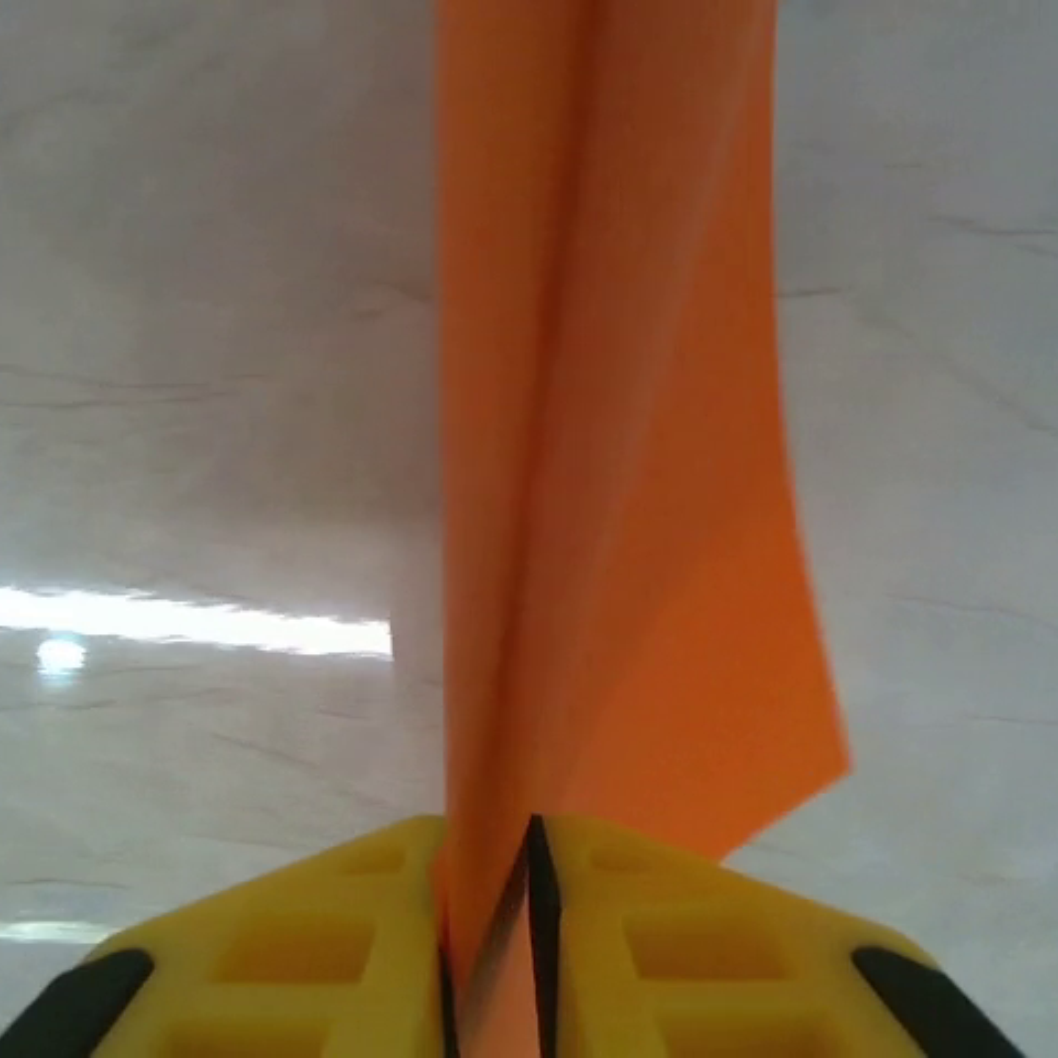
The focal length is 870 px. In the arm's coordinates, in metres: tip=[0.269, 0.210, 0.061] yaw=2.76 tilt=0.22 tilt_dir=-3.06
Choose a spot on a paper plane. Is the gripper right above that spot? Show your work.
Paper plane: at (607, 441)
Spot straight below the gripper: (437, 647)
Offset right in the image ~ 0.027 m
Offset up in the image ~ 0.031 m
Image right, in the arm's axes = (cos(yaw), sin(yaw)) = (cos(2.76), sin(2.76)) = (-0.928, 0.372)
Image up, in the arm's axes = (-sin(yaw), cos(yaw)) = (-0.372, -0.928)
Move = offset right * image right + offset up * image up = 0.027 * (-0.928, 0.372) + 0.031 * (-0.372, -0.928) = (-0.037, -0.019) m
Goal = tip + move = (0.269, 0.210) + (-0.037, -0.019) = (0.232, 0.191) m
Distance to move = sqrt((-0.037)**2 + (-0.019)**2) = 0.042 m
Lined up (within 0.02 m)? 0.042 >= 0.02, so no
